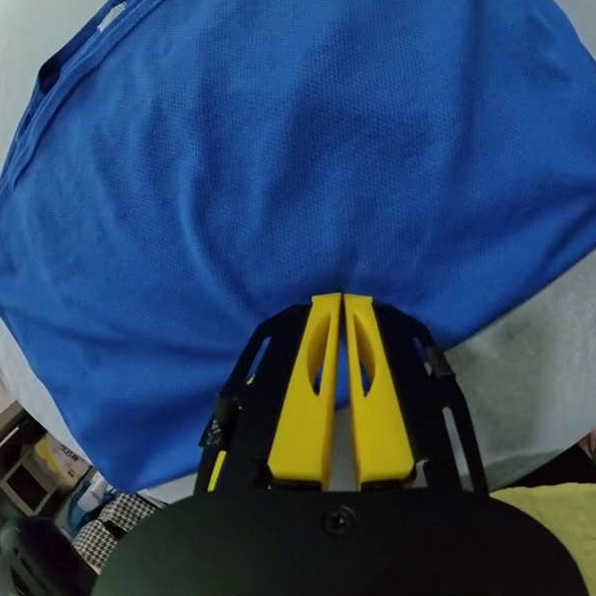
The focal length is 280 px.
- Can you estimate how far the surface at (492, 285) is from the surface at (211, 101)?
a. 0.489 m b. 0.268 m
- b. 0.268 m
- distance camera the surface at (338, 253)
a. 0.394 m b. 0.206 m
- b. 0.206 m
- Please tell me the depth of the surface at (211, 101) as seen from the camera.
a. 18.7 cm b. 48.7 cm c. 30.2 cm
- a. 18.7 cm
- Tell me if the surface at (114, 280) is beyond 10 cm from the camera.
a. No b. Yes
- b. Yes
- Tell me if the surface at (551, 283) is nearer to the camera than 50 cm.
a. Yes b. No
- a. Yes
